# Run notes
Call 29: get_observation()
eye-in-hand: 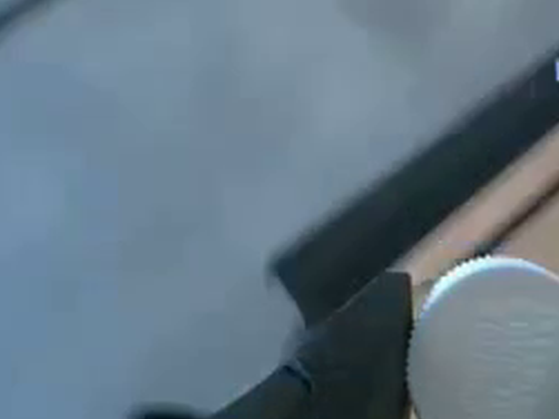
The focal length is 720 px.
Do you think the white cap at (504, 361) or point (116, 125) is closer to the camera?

The white cap at (504, 361).

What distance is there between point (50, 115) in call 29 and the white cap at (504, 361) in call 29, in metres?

1.52 m.

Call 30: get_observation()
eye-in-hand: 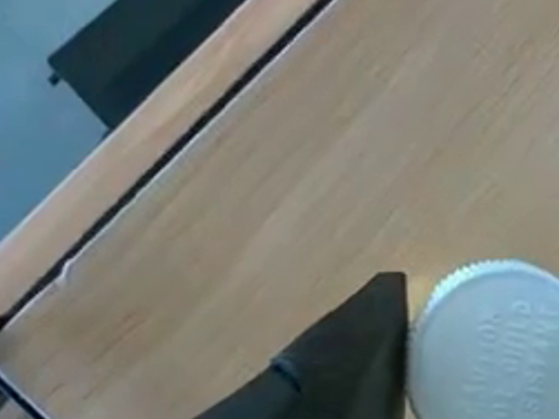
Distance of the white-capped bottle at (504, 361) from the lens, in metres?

0.09 m.

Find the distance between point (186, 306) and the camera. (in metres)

0.16 m.

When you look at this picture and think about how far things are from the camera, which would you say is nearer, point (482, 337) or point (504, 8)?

Point (482, 337).

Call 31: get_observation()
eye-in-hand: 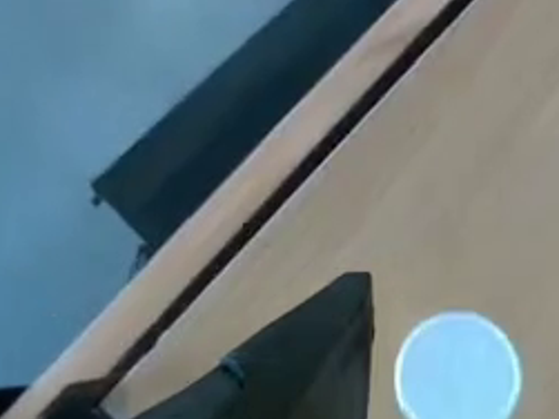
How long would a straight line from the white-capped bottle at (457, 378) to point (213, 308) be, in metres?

0.09 m.

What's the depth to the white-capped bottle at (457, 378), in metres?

0.15 m.

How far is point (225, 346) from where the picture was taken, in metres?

0.22 m.

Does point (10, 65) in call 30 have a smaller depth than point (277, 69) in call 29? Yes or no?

Yes.

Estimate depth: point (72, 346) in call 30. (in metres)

0.16 m.

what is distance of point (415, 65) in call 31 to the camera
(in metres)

0.22 m.

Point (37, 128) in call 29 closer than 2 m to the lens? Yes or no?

Yes.

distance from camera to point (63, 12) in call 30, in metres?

1.15 m.

